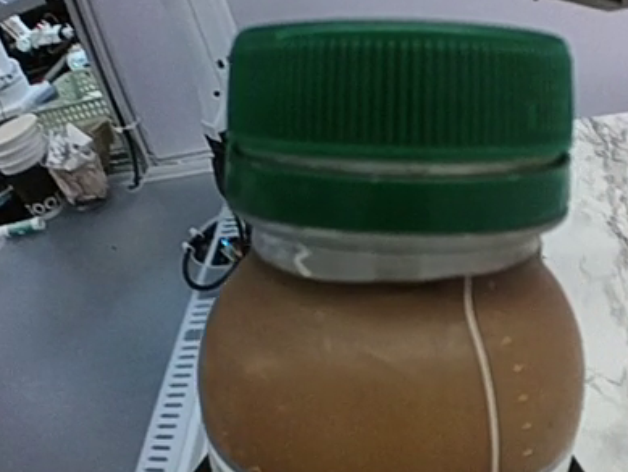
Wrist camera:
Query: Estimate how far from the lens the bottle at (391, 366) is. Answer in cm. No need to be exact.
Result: 5cm, roughly.
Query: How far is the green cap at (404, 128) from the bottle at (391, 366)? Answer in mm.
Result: 23mm or so.
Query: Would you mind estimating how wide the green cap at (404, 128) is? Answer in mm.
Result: Just about 19mm.
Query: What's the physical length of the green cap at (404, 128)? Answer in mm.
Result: 37mm end to end.
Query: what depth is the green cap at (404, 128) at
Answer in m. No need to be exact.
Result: I'd say 0.05m.
